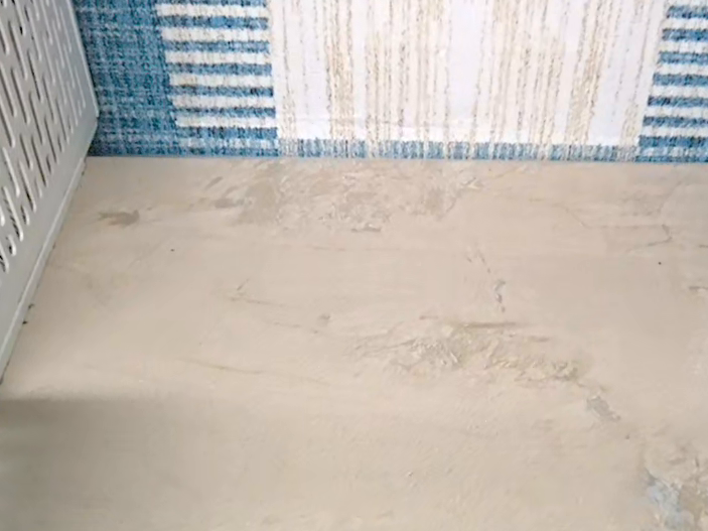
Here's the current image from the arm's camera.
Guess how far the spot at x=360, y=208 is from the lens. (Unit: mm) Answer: Looks like 402 mm.
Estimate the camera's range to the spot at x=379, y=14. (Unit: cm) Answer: About 44.8 cm from the camera.
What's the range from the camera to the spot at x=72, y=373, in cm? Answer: That's 30.0 cm.
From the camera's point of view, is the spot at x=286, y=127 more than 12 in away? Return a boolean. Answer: true
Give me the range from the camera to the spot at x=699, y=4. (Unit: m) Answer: Roughly 0.430 m from the viewpoint.
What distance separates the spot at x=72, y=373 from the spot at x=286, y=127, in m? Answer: Approximately 0.244 m.
